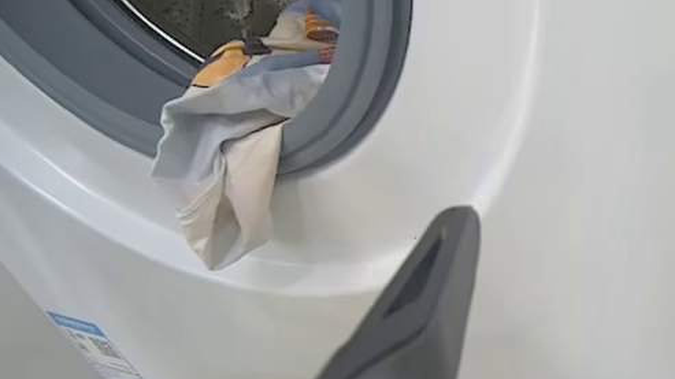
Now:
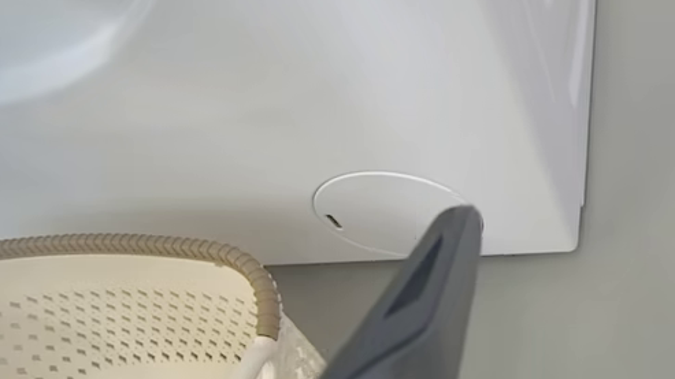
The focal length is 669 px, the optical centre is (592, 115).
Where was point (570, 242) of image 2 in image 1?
out of view
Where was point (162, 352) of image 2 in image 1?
out of view
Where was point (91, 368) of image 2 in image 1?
out of view
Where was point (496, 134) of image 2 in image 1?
out of view
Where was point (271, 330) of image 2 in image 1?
out of view
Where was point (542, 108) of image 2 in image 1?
out of view
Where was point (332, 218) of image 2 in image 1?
out of view
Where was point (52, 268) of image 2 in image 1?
out of view
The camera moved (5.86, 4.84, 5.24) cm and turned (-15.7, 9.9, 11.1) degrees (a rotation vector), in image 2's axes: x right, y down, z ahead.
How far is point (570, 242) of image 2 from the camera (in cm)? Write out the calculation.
In image 1: out of view, so can't triangulate
Estimated depth ~ 46.1 cm
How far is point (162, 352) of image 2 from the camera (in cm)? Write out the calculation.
In image 1: out of view, so can't triangulate
Estimated depth ~ 46.5 cm
